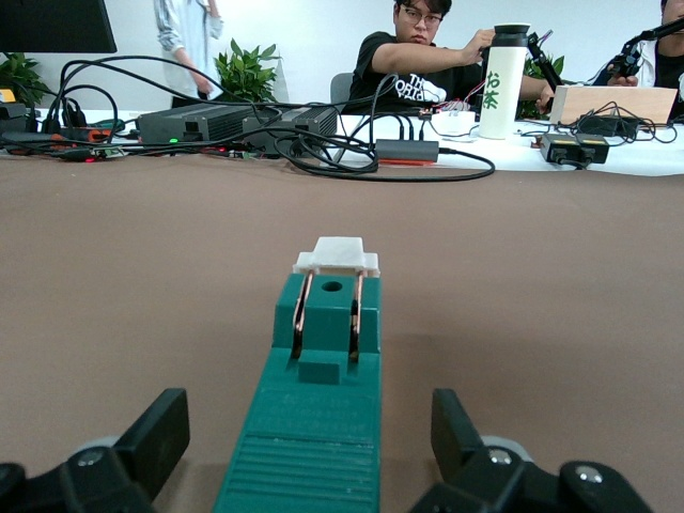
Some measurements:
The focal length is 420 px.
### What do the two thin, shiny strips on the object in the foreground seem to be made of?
Copper-coloured metal

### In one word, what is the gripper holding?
Nothing

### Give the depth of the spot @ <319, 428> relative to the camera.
I'd say 12.9 cm.

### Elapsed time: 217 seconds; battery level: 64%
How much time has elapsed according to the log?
217 seconds

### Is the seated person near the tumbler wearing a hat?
No, the seated person is not wearing a hat.

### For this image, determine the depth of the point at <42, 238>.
It's 34.0 cm away.

